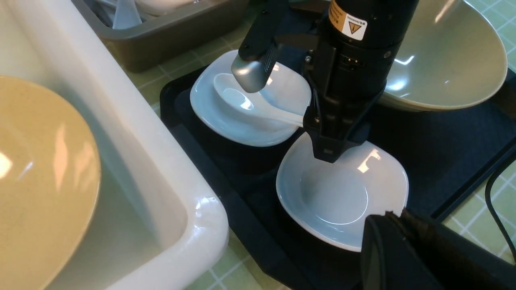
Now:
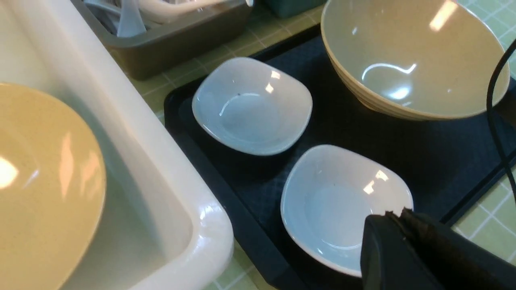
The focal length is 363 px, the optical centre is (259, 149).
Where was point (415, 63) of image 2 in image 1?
[413, 55]
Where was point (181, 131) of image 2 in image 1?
[178, 123]
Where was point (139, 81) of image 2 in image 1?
[135, 73]
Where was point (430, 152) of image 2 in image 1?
[428, 144]
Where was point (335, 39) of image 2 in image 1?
hidden
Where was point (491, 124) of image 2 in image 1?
[488, 115]
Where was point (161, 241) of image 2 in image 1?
[158, 233]
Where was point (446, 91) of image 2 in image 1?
[444, 83]
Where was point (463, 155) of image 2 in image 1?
[460, 146]
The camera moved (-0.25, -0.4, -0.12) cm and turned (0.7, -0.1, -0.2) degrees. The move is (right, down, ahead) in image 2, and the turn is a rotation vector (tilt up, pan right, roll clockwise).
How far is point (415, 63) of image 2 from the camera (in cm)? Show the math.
Same point in image 1: (413, 55)
Lens distortion: small
Without the rotation = (413, 55) rotated by (-0.7, 0.1, 0.2) degrees = (414, 60)
Parallax in y = 60 − 63 = -3 px, too small to triangulate
Depth by eye ≈ 50.1 cm
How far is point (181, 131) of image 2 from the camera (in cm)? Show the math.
Same point in image 1: (178, 123)
Lens distortion: small
Without the rotation = (178, 123) rotated by (-0.7, 0.1, 0.2) degrees = (179, 127)
Parallax in y = 127 − 131 = -4 px, too small to triangulate
Depth by eye ≈ 40.5 cm
